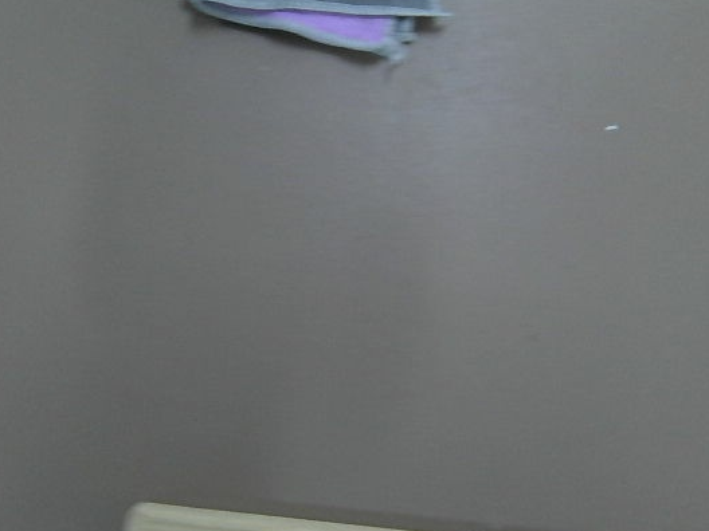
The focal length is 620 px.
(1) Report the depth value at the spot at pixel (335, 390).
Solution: around 31.3 centimeters
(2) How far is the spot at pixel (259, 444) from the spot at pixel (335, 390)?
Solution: around 4.5 centimeters
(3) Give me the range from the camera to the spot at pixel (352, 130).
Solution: around 33.4 centimeters
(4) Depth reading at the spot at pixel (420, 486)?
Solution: around 30.9 centimeters
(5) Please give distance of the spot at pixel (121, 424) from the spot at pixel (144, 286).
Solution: around 6.9 centimeters
